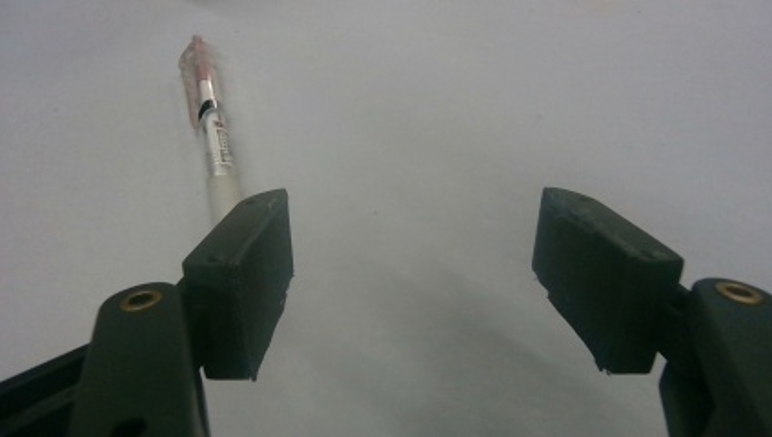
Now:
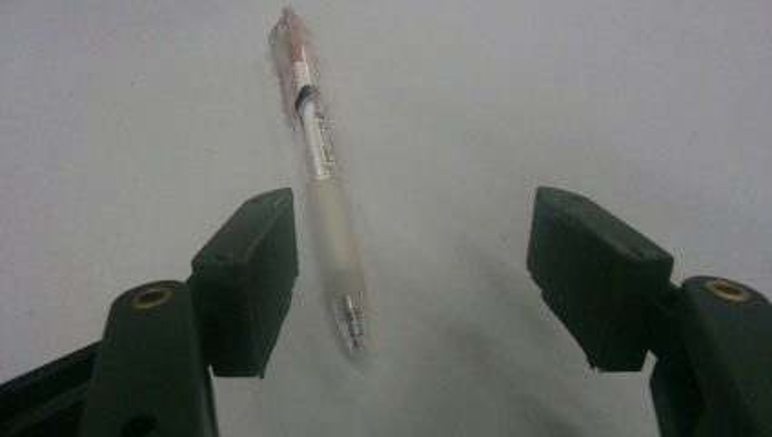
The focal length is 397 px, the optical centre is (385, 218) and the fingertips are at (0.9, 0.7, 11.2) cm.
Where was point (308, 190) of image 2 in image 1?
[207, 186]
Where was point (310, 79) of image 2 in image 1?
[214, 94]
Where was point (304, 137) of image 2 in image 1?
[206, 143]
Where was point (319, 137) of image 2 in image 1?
[217, 142]
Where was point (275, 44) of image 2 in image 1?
[185, 67]
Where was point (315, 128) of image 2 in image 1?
[214, 135]
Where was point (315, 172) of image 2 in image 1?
[214, 170]
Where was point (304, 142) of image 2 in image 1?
[206, 147]
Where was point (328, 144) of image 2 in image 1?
[225, 148]
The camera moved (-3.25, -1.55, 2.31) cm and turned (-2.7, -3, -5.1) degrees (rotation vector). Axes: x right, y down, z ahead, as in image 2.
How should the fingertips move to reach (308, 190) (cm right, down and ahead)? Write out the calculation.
Same point in image 1: (207, 186)
Lens distortion: small
With the camera's turn undone = (207, 186) rotated by (2.7, 3, 5.1) degrees = (235, 153)
Disparity in x = 235 − 308 = -73 px
Pixels from centre = 235 − 385 = -150 px
Depth = (focal length × move right − pixels from centre × move ahead) / disparity = (397 × (-3.25) − (-150) × 2.31) / (-73) = (-1290.25 − (-346.5)) / (-73) = -943.75 / (-73) = 12.9 cm
Right of the camera = (x − centre x) × depth / focal length = (308 − 385) × 12.9 / 397 = -2.5 cm
Down from the camera = (y − centre y) × depth / focal length = (190 − 218) × 12.9 / 397 = -0.9 cm
Offset = (right, down, depth) − fingertips = (-2.5, -0.9, 12.9) − (0.9, 0.7, 11.2) = (-3.4, -1.6, 1.7) cm
Would the fingertips close on that exact spot? no
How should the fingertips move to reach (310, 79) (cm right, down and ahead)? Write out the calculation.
Same point in image 1: (214, 94)
Lens distortion: small
With the camera's turn undone = (214, 94) rotated by (2.7, 3, 5.1) degrees = (248, 62)
Disparity in x = 248 − 310 = -62 px
Pixels from centre = 248 − 385 = -137 px
Depth = (focal length × move right − pixels from centre × move ahead) / disparity = (397 × (-3.25) − (-137) × 2.31) / (-62) = (-1290.25 − (-316.47)) / (-62) = -973.78 / (-62) = 15.7 cm
Right of the camera = (x − centre x) × depth / focal length = (310 − 385) × 15.7 / 397 = -3.0 cm
Down from the camera = (y − centre y) × depth / focal length = (79 − 218) × 15.7 / 397 = -5.5 cm
Offset = (right, down, depth) − fingertips = (-3.0, -5.5, 15.7) − (0.9, 0.7, 11.2) = (-3.9, -6.2, 4.5) cm
Would the fingertips close on that exact spot? no
